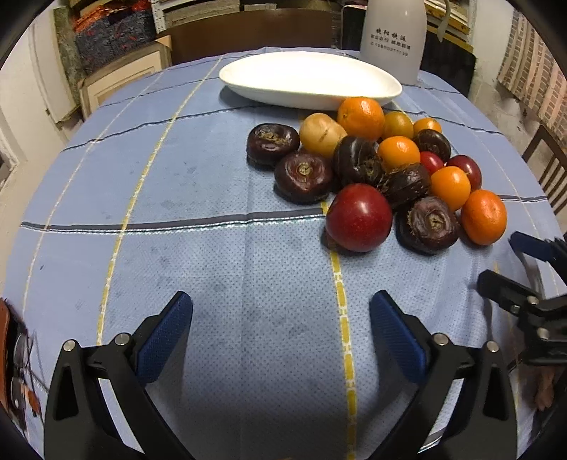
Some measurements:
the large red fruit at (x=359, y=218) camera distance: 4.1 inches
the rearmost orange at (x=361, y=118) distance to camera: 6.2 inches
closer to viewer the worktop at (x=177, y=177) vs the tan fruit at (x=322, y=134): The tan fruit
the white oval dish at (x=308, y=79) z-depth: 10.8 inches
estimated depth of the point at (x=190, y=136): 8.0 inches
